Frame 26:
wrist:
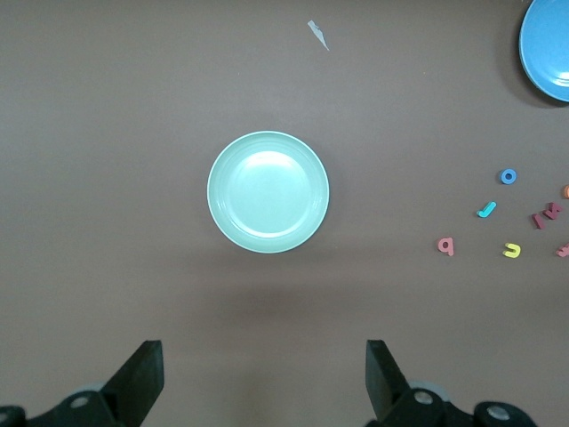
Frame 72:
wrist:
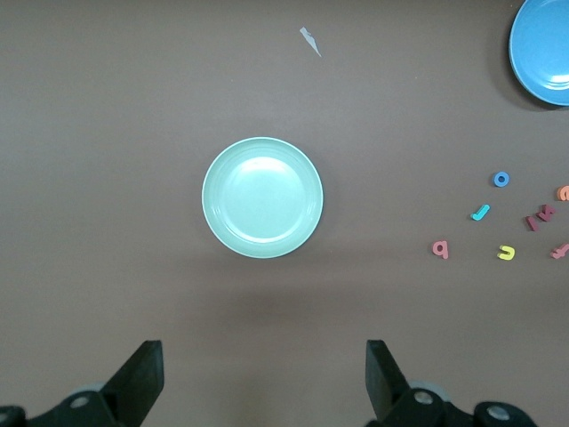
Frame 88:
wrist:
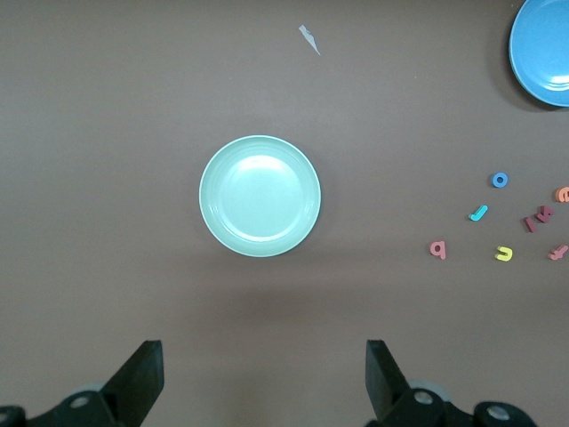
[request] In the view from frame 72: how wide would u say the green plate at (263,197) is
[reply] 19.8 centimeters
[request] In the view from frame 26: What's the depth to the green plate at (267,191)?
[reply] 57.9 centimeters
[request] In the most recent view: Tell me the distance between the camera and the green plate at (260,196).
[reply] 58.1 centimeters
